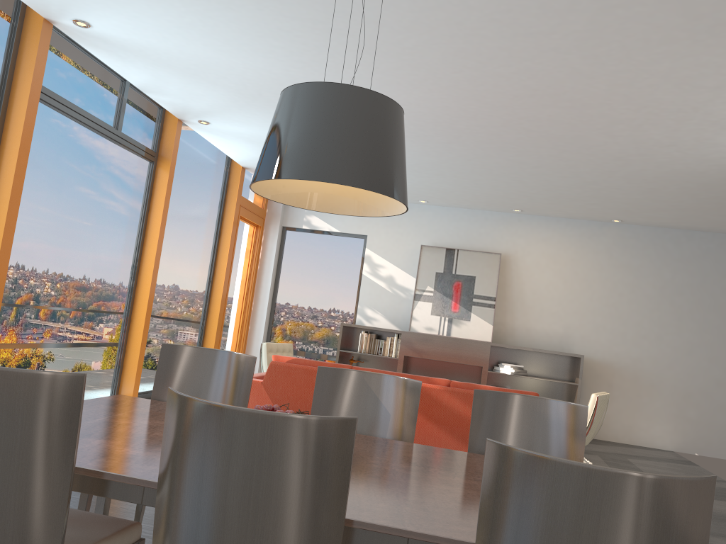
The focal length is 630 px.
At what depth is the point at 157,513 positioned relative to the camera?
150 centimetres

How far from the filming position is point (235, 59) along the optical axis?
5054mm

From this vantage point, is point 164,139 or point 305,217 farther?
point 305,217

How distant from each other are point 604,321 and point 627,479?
8480mm

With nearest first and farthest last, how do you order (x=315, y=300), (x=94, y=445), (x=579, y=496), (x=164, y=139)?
(x=579, y=496)
(x=94, y=445)
(x=164, y=139)
(x=315, y=300)

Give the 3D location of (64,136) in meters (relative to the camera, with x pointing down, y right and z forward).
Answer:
(-1.12, -2.57, 5.41)

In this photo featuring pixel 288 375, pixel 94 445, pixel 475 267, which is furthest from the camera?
pixel 475 267

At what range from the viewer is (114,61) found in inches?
214

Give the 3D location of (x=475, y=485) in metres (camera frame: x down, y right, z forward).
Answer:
(0.71, 0.36, 2.04)

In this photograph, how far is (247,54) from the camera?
16.1 feet

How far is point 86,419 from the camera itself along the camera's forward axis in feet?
7.38

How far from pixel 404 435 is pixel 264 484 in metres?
1.47

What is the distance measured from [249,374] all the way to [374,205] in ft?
3.37

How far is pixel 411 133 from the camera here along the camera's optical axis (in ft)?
20.8

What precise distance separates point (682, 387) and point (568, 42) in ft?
21.6

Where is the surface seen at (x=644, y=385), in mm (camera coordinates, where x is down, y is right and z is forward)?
(1697, 4000, 8946)

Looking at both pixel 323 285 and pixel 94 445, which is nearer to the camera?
pixel 94 445

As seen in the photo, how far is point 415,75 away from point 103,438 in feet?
12.3

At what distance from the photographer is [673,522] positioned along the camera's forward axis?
1.23 metres

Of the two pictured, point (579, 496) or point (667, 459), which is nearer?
point (579, 496)

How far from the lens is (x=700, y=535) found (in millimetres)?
1274

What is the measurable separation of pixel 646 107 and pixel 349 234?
5671 millimetres

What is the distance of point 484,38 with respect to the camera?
163 inches
